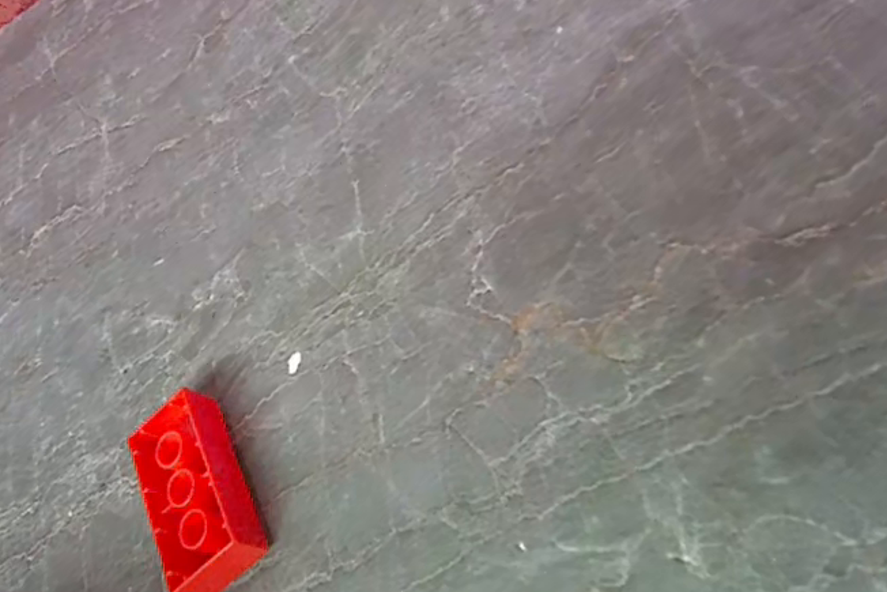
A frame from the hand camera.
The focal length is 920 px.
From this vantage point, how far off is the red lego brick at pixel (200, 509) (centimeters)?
Estimated at 32 centimeters.
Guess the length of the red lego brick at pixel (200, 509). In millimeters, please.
Around 69 millimeters, longest side.
